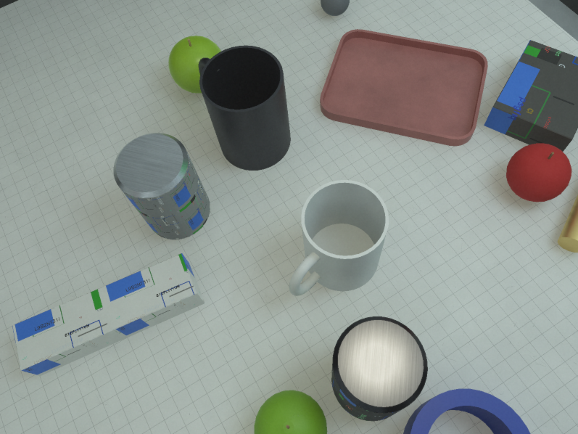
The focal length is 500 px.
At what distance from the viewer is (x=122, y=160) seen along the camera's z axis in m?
0.49

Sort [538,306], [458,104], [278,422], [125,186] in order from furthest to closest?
[458,104]
[538,306]
[125,186]
[278,422]

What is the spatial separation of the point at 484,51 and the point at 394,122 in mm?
167

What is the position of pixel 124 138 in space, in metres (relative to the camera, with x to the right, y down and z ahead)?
(-0.209, -0.100, 0.634)

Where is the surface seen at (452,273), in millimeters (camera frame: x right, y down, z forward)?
(173, 60, 529)

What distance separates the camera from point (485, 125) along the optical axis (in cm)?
60.3

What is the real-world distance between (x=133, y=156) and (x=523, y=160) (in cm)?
39.9

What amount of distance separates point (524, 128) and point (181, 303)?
0.43 metres

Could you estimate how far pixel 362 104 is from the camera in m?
0.63

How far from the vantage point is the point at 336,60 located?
2.139 ft

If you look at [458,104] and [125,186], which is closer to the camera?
[125,186]

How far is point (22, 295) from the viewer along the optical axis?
55.2 centimetres

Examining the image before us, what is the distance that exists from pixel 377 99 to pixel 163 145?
283 mm

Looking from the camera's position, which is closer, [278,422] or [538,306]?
[278,422]

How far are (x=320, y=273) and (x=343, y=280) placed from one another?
0.02 meters

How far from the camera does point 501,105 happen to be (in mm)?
571

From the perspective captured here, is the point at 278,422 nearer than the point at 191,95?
Yes

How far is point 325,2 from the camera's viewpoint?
672 millimetres

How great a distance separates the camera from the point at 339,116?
0.61 meters

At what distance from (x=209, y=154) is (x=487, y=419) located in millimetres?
413

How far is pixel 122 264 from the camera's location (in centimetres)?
55.9

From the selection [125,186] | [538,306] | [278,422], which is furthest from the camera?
[538,306]

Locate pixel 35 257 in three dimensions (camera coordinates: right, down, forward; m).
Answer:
(-0.290, 0.046, 0.571)
